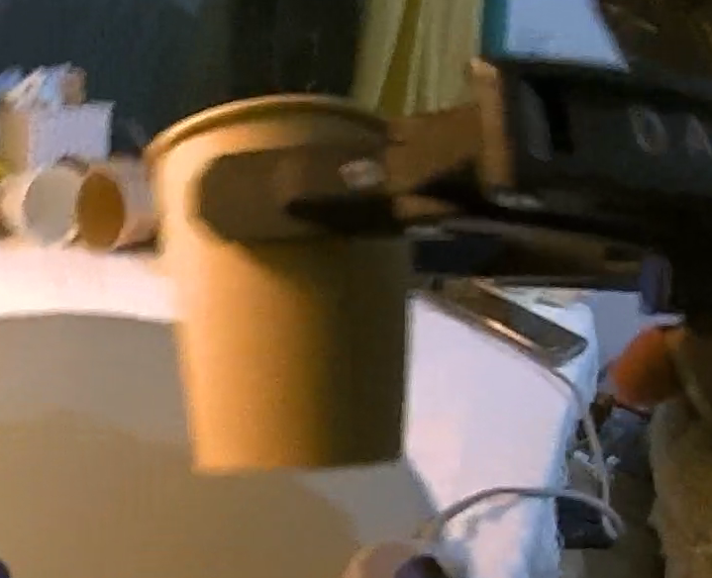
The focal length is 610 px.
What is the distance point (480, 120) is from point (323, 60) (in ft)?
3.889

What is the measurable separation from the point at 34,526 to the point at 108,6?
2.753 feet

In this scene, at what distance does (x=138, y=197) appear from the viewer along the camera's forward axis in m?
0.465

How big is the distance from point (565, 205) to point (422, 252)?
98 millimetres

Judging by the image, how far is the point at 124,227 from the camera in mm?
457

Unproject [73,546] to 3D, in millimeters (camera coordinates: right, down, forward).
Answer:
(-91, 84, 171)

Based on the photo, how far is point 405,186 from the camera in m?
0.096

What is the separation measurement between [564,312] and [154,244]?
38.6 cm

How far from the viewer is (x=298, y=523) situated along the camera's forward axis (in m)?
0.214

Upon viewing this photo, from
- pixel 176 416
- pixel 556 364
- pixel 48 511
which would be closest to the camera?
pixel 48 511

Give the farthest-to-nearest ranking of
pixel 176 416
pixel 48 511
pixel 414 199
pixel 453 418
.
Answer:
pixel 453 418, pixel 176 416, pixel 48 511, pixel 414 199

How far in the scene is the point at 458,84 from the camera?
1.227 metres

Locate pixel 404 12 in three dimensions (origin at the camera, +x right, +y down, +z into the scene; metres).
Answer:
(0.127, -0.563, 1.149)

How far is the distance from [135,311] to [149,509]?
20.2 centimetres

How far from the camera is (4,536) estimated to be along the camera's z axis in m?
0.163

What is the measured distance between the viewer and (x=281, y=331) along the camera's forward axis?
0.382 feet

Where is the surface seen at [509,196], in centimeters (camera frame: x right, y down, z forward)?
(2.0, -1.2, 7.7)

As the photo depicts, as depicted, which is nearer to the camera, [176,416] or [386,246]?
[386,246]

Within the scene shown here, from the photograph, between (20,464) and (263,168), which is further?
(20,464)

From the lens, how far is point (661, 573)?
1.339 metres

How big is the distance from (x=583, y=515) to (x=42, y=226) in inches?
58.70

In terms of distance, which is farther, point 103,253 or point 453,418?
point 103,253

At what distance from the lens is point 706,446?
12.3cm
